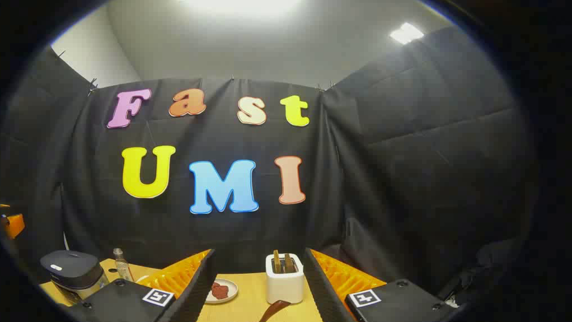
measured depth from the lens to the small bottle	13.8 inches.
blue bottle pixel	Blue bottle not found.
